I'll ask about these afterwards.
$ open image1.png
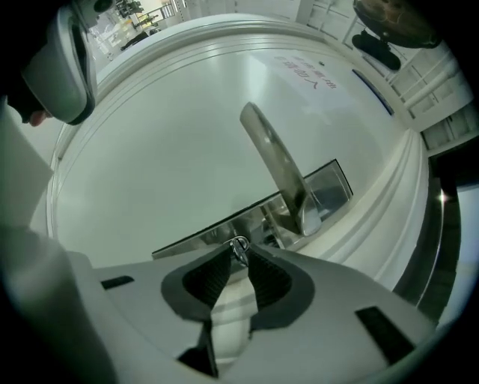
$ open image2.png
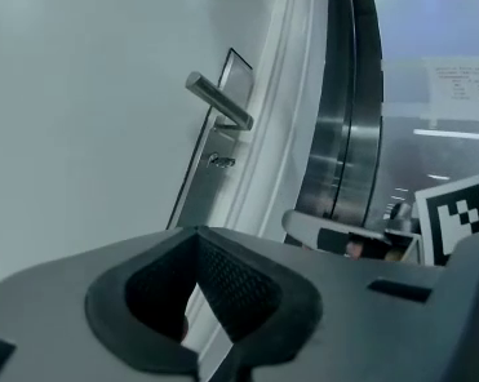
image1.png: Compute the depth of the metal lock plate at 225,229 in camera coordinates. approx. 12.9 cm
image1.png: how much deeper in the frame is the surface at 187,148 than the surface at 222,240 approx. 3.3 cm
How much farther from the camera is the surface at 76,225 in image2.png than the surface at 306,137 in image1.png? 3.0 cm
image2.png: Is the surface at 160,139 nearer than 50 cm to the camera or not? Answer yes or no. yes
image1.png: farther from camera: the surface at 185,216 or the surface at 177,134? the surface at 177,134
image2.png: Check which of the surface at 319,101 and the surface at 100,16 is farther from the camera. the surface at 319,101
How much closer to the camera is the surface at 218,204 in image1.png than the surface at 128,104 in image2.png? 4.8 cm
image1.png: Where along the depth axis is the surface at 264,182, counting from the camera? approx. 14.6 cm
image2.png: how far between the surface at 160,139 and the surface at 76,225 approx. 15.5 cm
